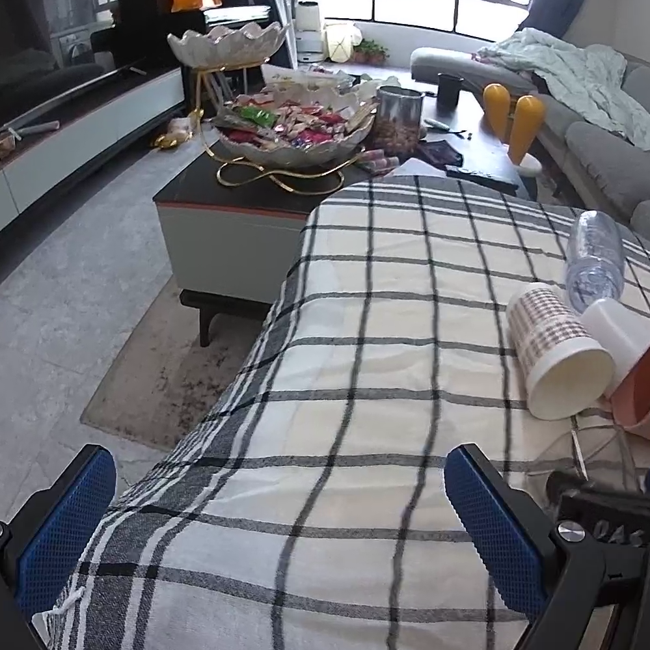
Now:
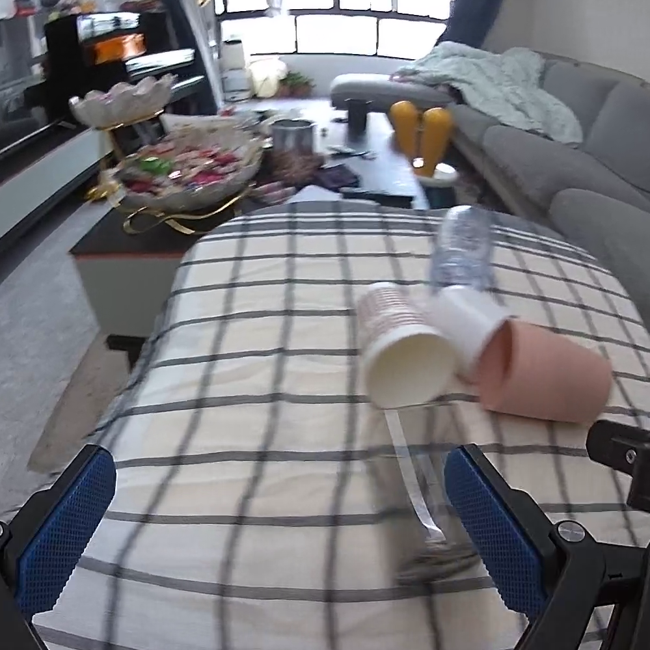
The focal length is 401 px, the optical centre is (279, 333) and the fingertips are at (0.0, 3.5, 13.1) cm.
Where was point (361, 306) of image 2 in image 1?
[518, 305]
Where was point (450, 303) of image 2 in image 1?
[600, 315]
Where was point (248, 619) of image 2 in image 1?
[417, 645]
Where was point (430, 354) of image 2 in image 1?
[597, 370]
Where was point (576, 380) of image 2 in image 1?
out of view
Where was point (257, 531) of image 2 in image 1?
[423, 547]
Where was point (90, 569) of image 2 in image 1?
[245, 597]
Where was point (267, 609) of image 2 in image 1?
[436, 633]
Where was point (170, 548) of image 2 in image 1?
[332, 567]
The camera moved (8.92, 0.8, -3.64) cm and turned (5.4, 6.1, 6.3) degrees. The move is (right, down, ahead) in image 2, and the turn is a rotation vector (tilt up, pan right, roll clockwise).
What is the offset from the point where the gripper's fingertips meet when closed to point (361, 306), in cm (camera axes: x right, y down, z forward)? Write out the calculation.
In image 1: (518, 305)
Lens distortion: too large to triangulate
Depth: about 32.7 cm
Right of the camera = (x - centre x) * depth / focal length = (361 - 279) * 32.7 / 401 = 6.7 cm
Down from the camera = (y - centre y) * depth / focal length = (306 - 333) * 32.7 / 401 = -2.2 cm
From the fingertips = (right, down, depth) - fingertips = (6.7, -2.2, 32.7) - (0.0, 3.5, 13.1) = (6.7, -5.7, 19.6) cm
Would the fingertips close on that exact spot? no
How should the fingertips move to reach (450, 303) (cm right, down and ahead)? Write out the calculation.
In image 1: (600, 315)
Lens distortion: too large to triangulate
Depth: about 30.2 cm
Right of the camera: about 13.8 cm
Down from the camera: about -2.4 cm
From the fingertips = (right, down, depth) - fingertips = (13.8, -2.4, 30.2) - (0.0, 3.5, 13.1) = (13.8, -5.9, 17.1) cm
Would the fingertips close on that exact spot? no
